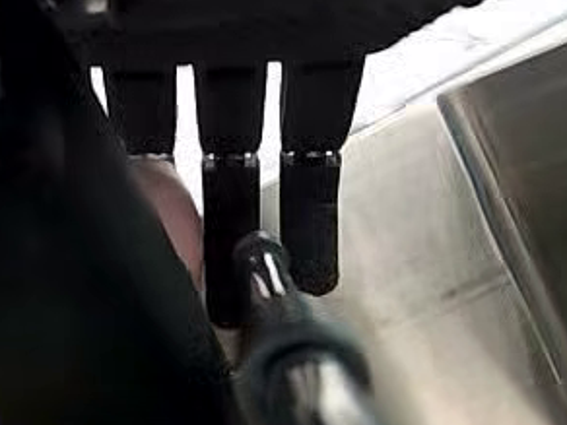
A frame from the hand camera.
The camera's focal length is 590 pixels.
Input: Seen from the camera, which is farther off, point 127,224 or point 513,290?
Output: point 513,290
Input: How much distance lies between point 513,328 and point 482,0, point to point, in cm? Roughly is fine.
Output: 22
Input: Find which of point 96,57 and point 422,195 lies farther from the camera.
Output: point 422,195
Input: quick q: point 408,249 under 44 centimeters from the cam? True or false?
Output: True.
Input: What depth does the camera see point 482,0 at, in cm? Roughly is fine.
Output: 7
Input: how about point 513,328, is it farther than 10 centimeters from the camera
True or false?
Output: True.
Input: Tell me the distance between point 513,290 and point 127,224. In cm, please. Roughly is fine.
Output: 24
